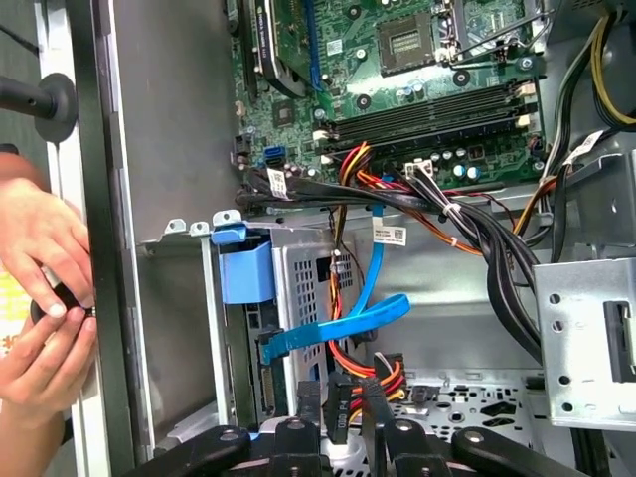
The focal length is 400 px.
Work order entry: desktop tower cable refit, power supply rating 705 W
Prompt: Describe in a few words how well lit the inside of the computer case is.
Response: Brightly and clearly lit

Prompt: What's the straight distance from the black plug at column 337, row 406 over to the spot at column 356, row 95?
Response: 24.6 cm

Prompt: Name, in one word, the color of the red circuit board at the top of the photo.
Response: Green

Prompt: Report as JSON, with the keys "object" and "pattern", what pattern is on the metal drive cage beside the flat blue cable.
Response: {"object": "metal drive cage", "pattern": "rows of small perforated holes"}

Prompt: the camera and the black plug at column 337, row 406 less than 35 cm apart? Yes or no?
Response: yes

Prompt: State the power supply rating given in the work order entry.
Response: 705 W

